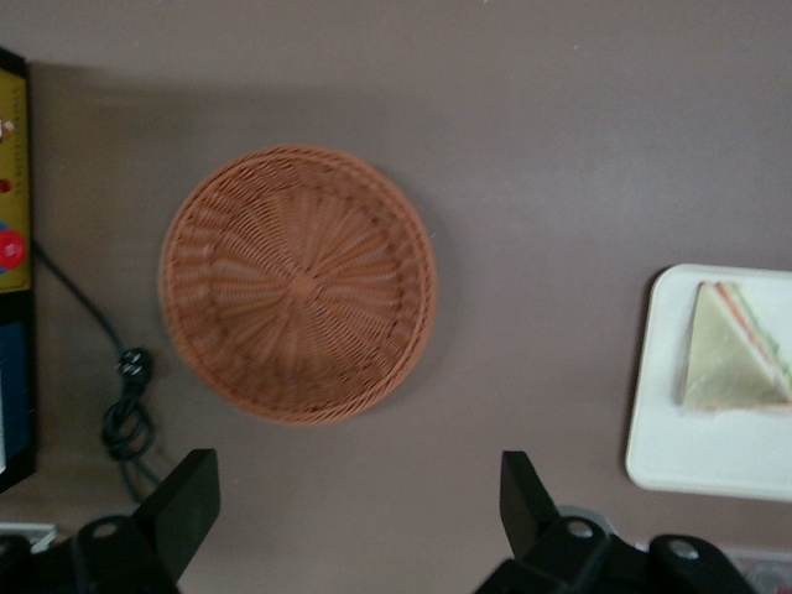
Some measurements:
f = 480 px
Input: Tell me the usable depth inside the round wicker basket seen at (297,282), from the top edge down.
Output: 1.8 inches
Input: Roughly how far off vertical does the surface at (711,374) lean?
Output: 90 degrees
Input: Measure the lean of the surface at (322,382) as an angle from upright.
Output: 54 degrees
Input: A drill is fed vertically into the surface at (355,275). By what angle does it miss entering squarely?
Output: 4 degrees
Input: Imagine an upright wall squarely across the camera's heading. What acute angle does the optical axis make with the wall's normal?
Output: 83 degrees
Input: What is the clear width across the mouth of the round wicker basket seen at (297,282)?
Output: 10.9 inches
